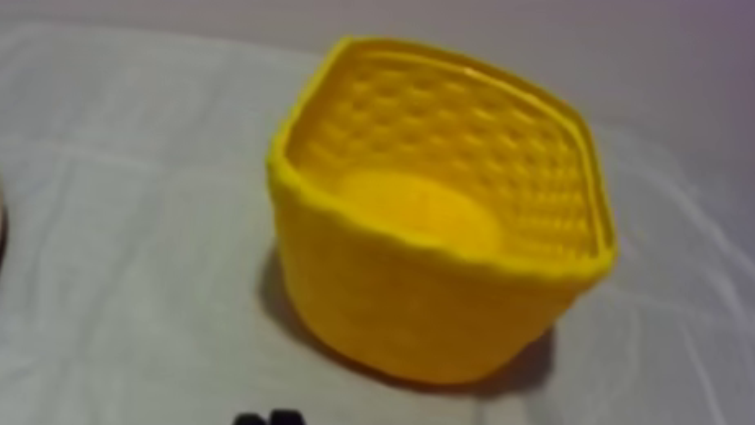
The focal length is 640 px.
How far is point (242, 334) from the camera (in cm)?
35.2
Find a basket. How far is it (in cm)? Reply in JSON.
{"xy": [505, 205], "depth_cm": 44.1}
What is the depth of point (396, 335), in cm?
30.9
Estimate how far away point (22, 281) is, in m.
0.354
